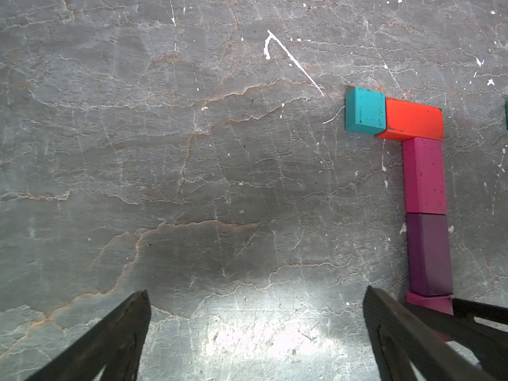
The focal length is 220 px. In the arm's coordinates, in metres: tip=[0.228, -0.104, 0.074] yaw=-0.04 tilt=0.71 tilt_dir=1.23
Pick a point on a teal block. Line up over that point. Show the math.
Teal block: pixel (365, 109)
Spot straight below the gripper: (234, 275)
Offset right in the image ≈ 0.103 m
Offset up in the image ≈ 0.118 m
Image right, in the arm's axes = (cos(yaw), sin(yaw)) = (cos(-0.04), sin(-0.04)) = (0.999, -0.040)
Image up, in the arm's axes = (-sin(yaw), cos(yaw)) = (0.040, 0.999)
Move = offset right · image right + offset up · image up = 0.103 · (0.999, -0.040) + 0.118 · (0.040, 0.999) = (0.108, 0.114) m
New position = tip + move = (0.228, -0.104) + (0.108, 0.114) = (0.336, 0.010) m
Distance to move = √(0.108² + 0.114²) = 0.157 m
Already lined up (within 0.02 m)? 0.157 ≥ 0.02, so no
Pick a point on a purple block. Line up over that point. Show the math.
Purple block: pixel (429, 255)
Spot straight below the gripper: (234, 275)
Offset right in the image ≈ 0.155 m
Offset up in the image ≈ 0.008 m
Image right, in the arm's axes = (cos(yaw), sin(yaw)) = (cos(-0.04), sin(-0.04)) = (0.999, -0.040)
Image up, in the arm's axes = (-sin(yaw), cos(yaw)) = (0.040, 0.999)
Move = offset right · image right + offset up · image up = 0.155 · (0.999, -0.040) + 0.008 · (0.040, 0.999) = (0.155, 0.002) m
New position = tip + move = (0.228, -0.104) + (0.155, 0.002) = (0.383, -0.102) m
Distance to move = √(0.155² + 0.002²) = 0.155 m
Already lined up (within 0.02 m)? 0.155 ≥ 0.02, so no
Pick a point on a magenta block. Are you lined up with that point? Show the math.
Magenta block: pixel (424, 174)
Spot straight below the gripper: (234, 275)
Offset right in the image ≈ 0.157 m
Offset up in the image ≈ 0.069 m
Image right, in the arm's axes = (cos(yaw), sin(yaw)) = (cos(-0.04), sin(-0.04)) = (0.999, -0.040)
Image up, in the arm's axes = (-sin(yaw), cos(yaw)) = (0.040, 0.999)
Move = offset right · image right + offset up · image up = 0.157 · (0.999, -0.040) + 0.069 · (0.040, 0.999) = (0.160, 0.063) m
New position = tip + move = (0.228, -0.104) + (0.160, 0.063) = (0.388, -0.041) m
Distance to move = √(0.160² + 0.063²) = 0.172 m
Lined up (within 0.02 m)? 0.172 ≥ 0.02, so no
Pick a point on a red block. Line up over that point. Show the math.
Red block: pixel (412, 123)
Spot straight below the gripper: (234, 275)
Offset right in the image ≈ 0.150 m
Offset up in the image ≈ 0.111 m
Image right, in the arm's axes = (cos(yaw), sin(yaw)) = (cos(-0.04), sin(-0.04)) = (0.999, -0.040)
Image up, in the arm's axes = (-sin(yaw), cos(yaw)) = (0.040, 0.999)
Move = offset right · image right + offset up · image up = 0.150 · (0.999, -0.040) + 0.111 · (0.040, 0.999) = (0.154, 0.105) m
New position = tip + move = (0.228, -0.104) + (0.154, 0.105) = (0.382, 0.001) m
Distance to move = √(0.154² + 0.105²) = 0.186 m
Already lined up (within 0.02 m)? 0.186 ≥ 0.02, so no
